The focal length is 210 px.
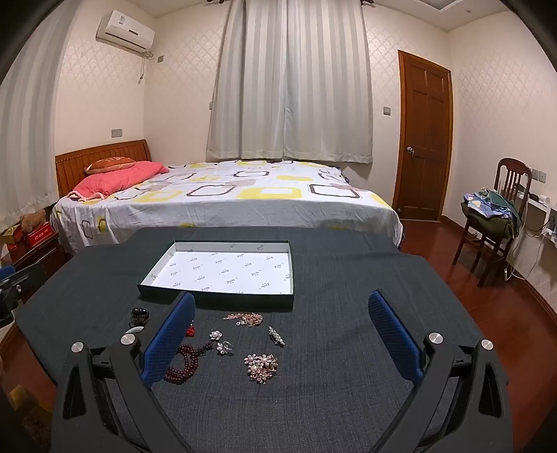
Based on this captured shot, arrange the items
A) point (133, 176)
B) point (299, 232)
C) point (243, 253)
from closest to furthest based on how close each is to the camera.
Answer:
1. point (243, 253)
2. point (299, 232)
3. point (133, 176)

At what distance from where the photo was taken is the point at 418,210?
220.2 cm

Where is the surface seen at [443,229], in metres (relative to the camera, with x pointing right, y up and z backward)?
(1.956, 0.054, -2.041)

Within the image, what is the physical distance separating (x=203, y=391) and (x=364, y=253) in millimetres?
495

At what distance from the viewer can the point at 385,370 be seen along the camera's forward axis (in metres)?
0.239

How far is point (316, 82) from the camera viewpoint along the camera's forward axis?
5.395 feet

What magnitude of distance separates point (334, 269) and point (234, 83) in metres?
2.062

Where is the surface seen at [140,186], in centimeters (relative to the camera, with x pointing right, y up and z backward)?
(-93.9, 31.1, -116.8)

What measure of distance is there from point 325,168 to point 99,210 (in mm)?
1733

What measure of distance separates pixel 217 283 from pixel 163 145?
2266 mm

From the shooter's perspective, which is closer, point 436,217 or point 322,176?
point 322,176

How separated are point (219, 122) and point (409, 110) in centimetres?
201.4

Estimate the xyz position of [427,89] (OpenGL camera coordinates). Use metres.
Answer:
(1.665, 1.650, -1.571)

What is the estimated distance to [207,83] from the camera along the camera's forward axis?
5.683 ft

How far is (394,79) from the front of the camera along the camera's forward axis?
1.601 m

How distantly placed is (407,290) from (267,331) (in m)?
0.314

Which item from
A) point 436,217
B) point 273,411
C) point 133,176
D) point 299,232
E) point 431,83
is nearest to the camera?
point 273,411

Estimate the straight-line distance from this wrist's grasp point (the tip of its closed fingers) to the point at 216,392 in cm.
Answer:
21.5

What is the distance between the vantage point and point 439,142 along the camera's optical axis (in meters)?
1.827

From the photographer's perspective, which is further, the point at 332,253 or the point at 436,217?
the point at 436,217

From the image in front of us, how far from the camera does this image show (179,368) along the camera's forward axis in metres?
0.242

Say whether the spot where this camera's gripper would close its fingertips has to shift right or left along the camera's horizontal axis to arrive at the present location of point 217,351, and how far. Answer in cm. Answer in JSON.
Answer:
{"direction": "left", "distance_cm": 9.9}

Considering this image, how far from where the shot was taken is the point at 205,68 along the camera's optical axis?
5.427 ft

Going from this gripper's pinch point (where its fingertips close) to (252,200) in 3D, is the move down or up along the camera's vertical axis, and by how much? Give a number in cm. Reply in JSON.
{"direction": "up", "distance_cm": 15.7}

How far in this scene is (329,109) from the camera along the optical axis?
175.0cm

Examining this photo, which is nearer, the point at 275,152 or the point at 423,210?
the point at 275,152

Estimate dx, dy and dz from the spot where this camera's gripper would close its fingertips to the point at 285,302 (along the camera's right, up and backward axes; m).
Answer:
(0.007, -0.086, -0.239)
